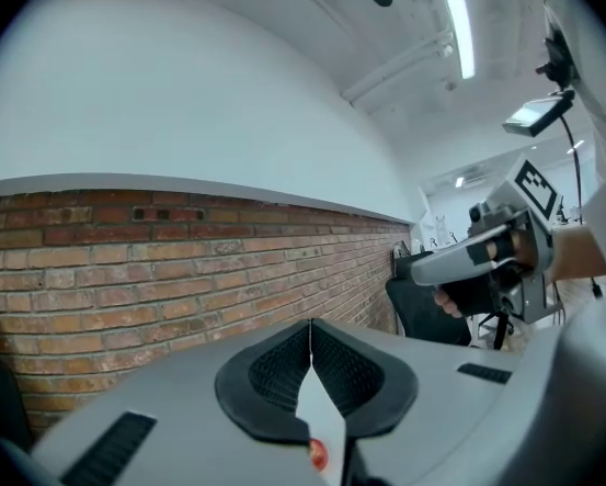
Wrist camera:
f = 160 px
Between point [403, 216] and point [199, 301], the one closer to the camera is point [199, 301].
A straight line from point [415, 228] to point [244, 133] would be 298.1 cm long.
Taking depth into account, point [287, 229] and point [230, 227] are 25.8 cm apart.
Point [410, 207] lies at a distance from point [199, 301] of about 302.4 cm.
